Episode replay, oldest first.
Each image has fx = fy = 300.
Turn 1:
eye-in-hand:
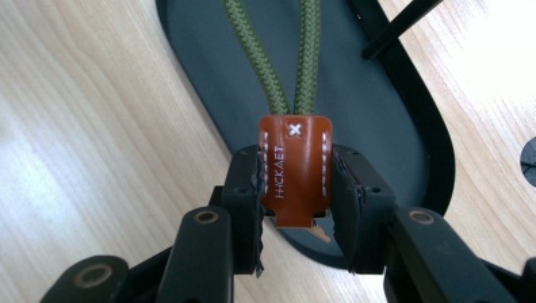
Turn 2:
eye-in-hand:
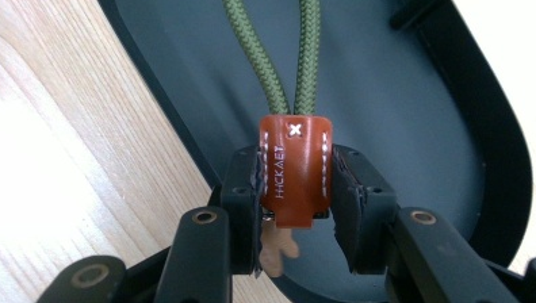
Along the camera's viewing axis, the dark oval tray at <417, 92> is 179 mm out.
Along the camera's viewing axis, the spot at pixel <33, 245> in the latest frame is 165 mm out.
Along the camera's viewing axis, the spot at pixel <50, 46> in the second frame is 167 mm out.
